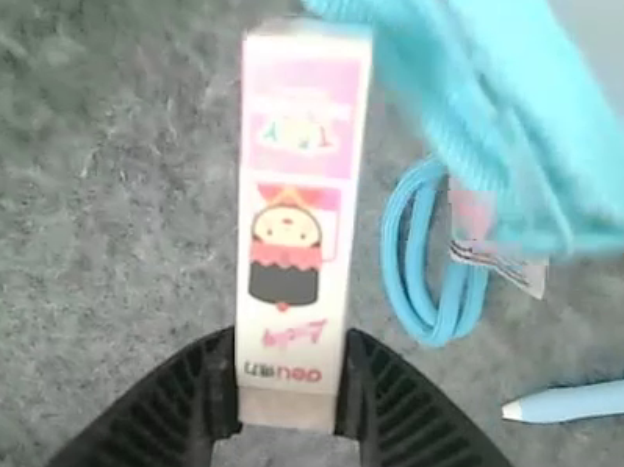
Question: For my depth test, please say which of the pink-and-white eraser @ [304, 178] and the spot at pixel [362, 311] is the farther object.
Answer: spot at pixel [362, 311]

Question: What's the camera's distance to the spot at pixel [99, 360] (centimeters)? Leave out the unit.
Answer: 24.3

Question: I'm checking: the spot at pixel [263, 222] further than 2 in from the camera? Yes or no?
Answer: Yes

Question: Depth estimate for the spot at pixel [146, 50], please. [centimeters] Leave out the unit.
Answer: 21.3

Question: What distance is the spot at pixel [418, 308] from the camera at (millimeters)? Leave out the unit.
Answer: 235

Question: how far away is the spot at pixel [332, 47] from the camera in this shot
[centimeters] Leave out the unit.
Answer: 10.2

